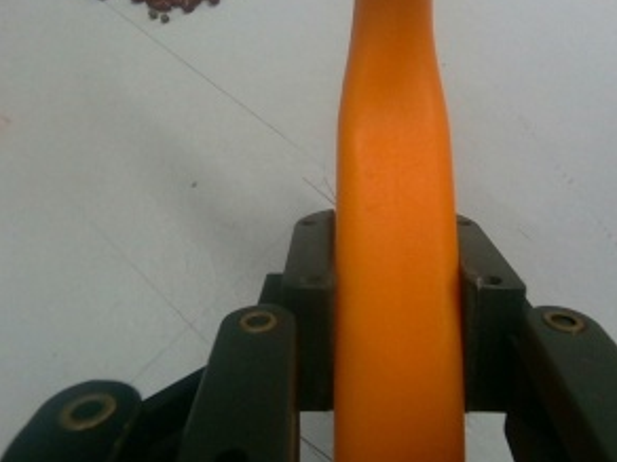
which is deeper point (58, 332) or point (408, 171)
Point (58, 332)
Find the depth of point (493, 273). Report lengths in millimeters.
77mm
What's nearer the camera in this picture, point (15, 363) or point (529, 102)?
Point (15, 363)
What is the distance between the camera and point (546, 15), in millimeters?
250mm
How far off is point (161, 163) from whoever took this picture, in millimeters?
229mm
